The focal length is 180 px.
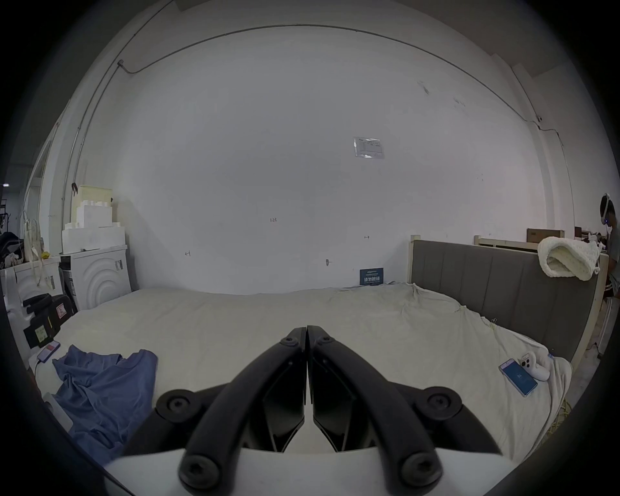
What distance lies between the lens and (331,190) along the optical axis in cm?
115.6

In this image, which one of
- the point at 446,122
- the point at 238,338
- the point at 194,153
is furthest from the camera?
the point at 446,122

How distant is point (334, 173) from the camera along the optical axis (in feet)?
3.761

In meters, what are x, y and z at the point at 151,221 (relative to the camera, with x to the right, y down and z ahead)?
(-1.248, -0.213, 1.078)

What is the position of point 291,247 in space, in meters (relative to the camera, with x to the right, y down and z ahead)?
(-0.124, -0.008, 1.171)

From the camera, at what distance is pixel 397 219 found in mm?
1204

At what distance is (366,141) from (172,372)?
62.53 inches

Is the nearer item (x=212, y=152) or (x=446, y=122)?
(x=212, y=152)

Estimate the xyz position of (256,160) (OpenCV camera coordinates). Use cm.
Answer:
(-35.8, -58.6, 110.3)

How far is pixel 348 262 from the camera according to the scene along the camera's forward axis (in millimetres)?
1206

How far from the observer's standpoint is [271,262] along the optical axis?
1.169 metres

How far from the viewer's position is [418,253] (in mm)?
1056

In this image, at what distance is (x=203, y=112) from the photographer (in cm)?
102.2

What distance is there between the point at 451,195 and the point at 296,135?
4.379 ft

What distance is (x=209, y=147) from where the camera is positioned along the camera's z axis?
1.064 metres

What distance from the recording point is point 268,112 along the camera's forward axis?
1.068 m

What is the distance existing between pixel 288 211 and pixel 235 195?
1.224ft

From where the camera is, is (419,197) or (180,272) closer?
(180,272)

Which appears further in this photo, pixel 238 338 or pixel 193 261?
pixel 193 261

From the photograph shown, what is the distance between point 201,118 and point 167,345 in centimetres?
150.6

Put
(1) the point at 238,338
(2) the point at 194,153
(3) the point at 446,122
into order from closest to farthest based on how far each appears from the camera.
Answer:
1. (1) the point at 238,338
2. (2) the point at 194,153
3. (3) the point at 446,122

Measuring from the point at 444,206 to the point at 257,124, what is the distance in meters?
1.573

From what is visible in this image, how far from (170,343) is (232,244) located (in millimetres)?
756
